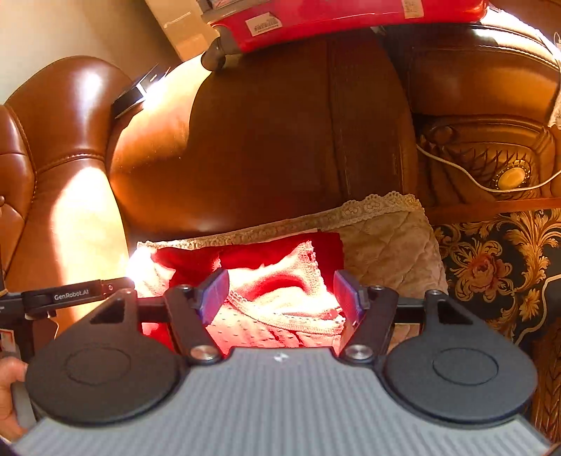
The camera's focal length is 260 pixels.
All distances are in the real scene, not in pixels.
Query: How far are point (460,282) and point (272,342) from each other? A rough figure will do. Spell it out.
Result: Sixty-two centimetres.
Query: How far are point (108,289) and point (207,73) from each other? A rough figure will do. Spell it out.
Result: Forty-one centimetres.
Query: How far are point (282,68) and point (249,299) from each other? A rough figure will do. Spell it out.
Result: Thirty-three centimetres.
